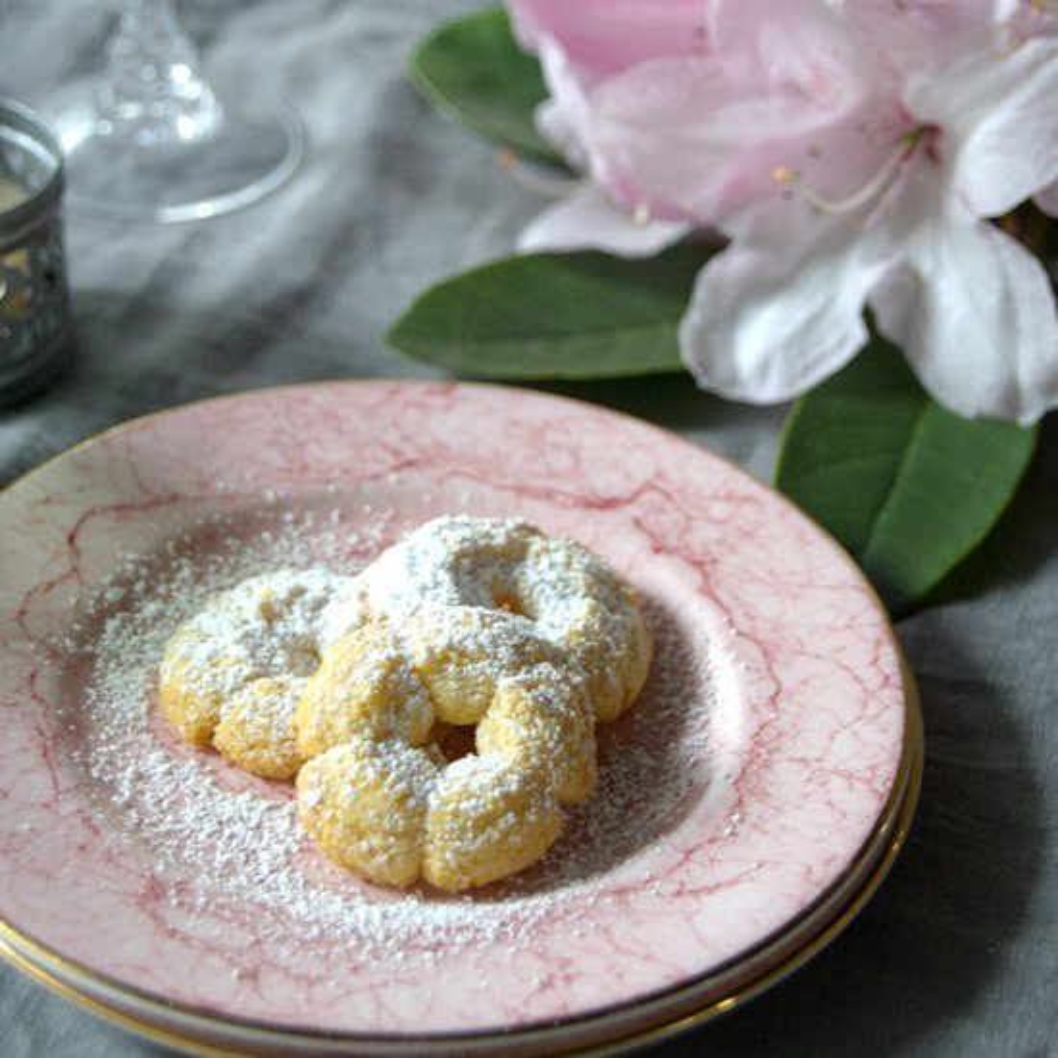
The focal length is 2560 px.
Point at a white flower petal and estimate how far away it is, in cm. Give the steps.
Position in the image: (780, 304)
Endpoints: (703, 387), (853, 226)
Apparent size = sqrt((853 - 703)^2 + (387 - 226)^2) = 220 px
Actual size ≈ 4.8 cm
Depth = focal length * actual size / apparent size = 2560 * 4.8 / 220 = 55.9 cm
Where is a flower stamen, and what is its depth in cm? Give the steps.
Position in the image: (872, 187)
Endpoints: (801, 197), (930, 141)
Apparent size = sqrt((930 - 801)^2 + (197 - 141)^2) = 141 px
Actual size ≈ 3.1 cm
Depth = focal length * actual size / apparent size = 2560 * 3.1 / 141 = 56.3 cm
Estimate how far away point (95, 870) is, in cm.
44.1
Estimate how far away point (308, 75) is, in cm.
71.7
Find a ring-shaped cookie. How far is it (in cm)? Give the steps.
Position in the image: (520, 589)
Endpoints: (393, 547), (651, 643)
Apparent size = sqrt((651 - 393)^2 + (643 - 547)^2) = 275 px
Actual size ≈ 5.2 cm
Depth = focal length * actual size / apparent size = 2560 * 5.2 / 275 = 48.4 cm
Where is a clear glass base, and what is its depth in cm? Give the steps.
Position in the image: (176, 162)
Endpoints: (66, 164), (302, 154)
Apparent size = sqrt((302 - 66)^2 + (164 - 154)^2) = 236 px
Actual size ≈ 6.2 cm
Depth = focal length * actual size / apparent size = 2560 * 6.2 / 236 = 67.3 cm
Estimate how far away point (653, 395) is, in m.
0.590
